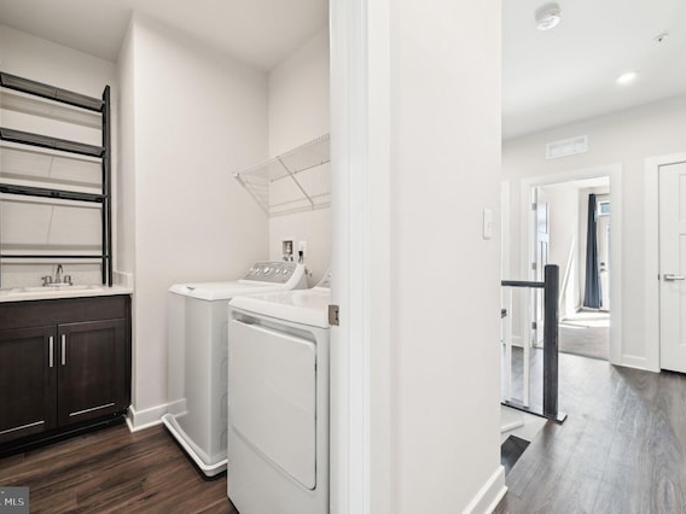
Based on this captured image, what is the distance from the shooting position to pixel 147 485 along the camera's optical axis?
5.12 ft

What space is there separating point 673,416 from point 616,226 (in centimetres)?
189

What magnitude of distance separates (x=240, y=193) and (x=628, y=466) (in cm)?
293

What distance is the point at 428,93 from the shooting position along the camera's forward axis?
43.1 inches

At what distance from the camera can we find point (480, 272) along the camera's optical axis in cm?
140

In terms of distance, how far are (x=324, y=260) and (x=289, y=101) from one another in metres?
1.30

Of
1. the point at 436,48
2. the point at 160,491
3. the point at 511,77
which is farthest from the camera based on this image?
the point at 511,77

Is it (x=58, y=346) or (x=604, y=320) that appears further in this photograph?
(x=604, y=320)

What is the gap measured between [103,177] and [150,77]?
0.83 m

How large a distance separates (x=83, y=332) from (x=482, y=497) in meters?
2.28

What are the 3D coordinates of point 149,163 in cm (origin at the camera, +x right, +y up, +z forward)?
(-128, 62, 215)

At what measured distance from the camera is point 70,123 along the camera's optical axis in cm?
240

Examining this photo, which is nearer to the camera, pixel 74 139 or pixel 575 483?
pixel 575 483

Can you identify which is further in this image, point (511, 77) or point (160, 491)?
point (511, 77)

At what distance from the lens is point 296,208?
100 inches

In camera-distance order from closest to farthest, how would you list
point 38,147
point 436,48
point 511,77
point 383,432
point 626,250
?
point 383,432 → point 436,48 → point 38,147 → point 511,77 → point 626,250

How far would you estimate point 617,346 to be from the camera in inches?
137

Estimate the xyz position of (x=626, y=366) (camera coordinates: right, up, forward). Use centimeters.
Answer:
(282, -109, 342)

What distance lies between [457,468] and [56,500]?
1.75 m

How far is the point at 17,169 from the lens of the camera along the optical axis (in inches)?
87.1

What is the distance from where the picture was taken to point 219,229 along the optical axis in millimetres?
2502

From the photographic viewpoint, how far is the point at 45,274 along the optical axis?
7.59 feet

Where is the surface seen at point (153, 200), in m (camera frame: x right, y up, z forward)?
(-1.25, 0.37, 2.16)
